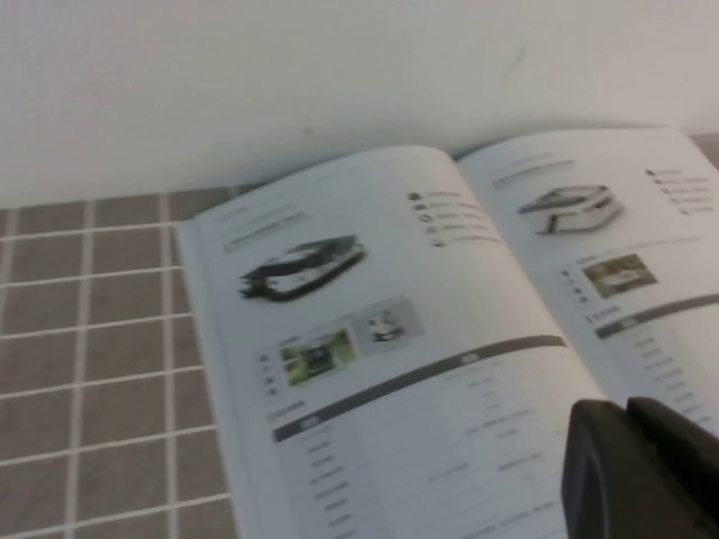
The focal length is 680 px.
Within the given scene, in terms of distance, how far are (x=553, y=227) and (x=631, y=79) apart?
0.445 ft

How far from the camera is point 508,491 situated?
1.123ft

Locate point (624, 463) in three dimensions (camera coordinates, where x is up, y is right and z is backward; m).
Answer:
(-0.024, 0.034, -0.088)

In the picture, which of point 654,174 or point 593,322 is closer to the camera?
point 593,322

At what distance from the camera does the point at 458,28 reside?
0.436 metres

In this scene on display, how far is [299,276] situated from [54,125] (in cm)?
17.8

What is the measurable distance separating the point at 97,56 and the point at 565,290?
320 mm

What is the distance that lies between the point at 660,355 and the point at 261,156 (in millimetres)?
296

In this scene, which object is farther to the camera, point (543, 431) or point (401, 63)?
point (401, 63)

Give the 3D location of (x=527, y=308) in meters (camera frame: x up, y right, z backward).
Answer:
(-0.019, 0.108, -0.425)

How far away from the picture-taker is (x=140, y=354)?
16.22 inches

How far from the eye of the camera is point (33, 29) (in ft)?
1.207

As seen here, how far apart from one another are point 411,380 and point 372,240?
108 mm

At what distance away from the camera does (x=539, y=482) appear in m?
0.345

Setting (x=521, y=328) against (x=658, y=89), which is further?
(x=658, y=89)

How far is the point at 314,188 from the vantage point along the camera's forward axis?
0.485 m

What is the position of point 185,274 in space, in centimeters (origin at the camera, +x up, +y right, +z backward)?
(0.2, -11.4, -45.6)

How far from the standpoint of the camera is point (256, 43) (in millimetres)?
408

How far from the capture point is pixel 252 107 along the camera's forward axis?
1.473 feet

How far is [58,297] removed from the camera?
0.434 metres

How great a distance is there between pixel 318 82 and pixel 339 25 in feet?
0.143
